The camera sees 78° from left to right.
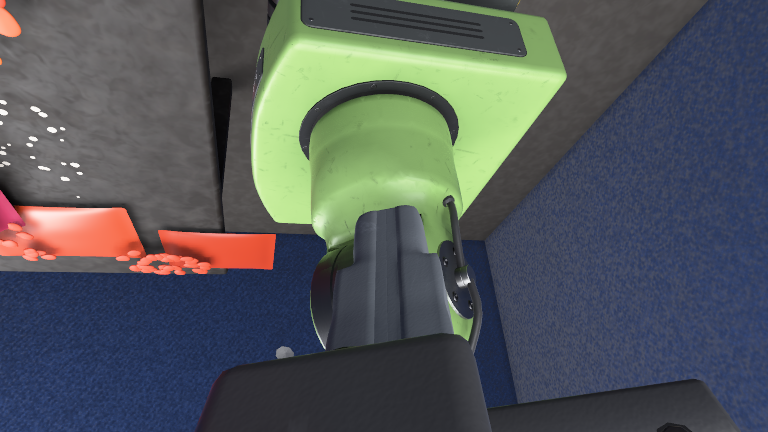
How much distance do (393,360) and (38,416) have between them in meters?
2.66

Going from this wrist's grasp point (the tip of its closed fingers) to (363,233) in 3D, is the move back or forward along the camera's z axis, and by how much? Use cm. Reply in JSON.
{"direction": "back", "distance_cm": 1.9}

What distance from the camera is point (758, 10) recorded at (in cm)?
141.8

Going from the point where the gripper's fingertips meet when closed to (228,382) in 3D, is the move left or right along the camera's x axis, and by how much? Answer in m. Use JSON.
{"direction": "left", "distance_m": 0.022}

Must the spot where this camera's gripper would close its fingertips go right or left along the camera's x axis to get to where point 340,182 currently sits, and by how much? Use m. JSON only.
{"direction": "left", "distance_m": 0.038}

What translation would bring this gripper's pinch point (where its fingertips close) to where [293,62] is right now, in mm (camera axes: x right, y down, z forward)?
(-73, -127, 206)

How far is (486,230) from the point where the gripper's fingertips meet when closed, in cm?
288.4

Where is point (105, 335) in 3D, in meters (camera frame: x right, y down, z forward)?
(-1.344, 0.577, 2.293)

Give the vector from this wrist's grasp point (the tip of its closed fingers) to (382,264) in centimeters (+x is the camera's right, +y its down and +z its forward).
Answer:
(-0.4, 0.4, -3.3)

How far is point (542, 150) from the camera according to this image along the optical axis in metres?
2.26

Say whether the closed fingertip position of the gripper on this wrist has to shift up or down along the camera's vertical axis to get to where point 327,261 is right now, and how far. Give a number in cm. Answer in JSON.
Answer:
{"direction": "down", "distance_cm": 2.6}

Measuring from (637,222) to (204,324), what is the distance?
2056 millimetres

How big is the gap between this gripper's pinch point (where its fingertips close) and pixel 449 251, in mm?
200

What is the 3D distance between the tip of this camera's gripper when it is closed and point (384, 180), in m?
0.20

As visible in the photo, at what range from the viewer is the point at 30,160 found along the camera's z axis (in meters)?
0.90

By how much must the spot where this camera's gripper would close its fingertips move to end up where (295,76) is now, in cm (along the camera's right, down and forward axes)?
(-7.4, -12.0, 21.8)

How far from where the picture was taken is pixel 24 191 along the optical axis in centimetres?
98.9

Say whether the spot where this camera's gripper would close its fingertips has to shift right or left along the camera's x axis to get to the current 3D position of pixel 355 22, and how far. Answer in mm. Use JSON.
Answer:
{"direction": "left", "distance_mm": 26}

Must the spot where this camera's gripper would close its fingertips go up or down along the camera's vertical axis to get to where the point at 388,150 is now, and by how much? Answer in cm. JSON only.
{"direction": "up", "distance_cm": 6.0}

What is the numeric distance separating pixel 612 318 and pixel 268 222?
69.83 inches
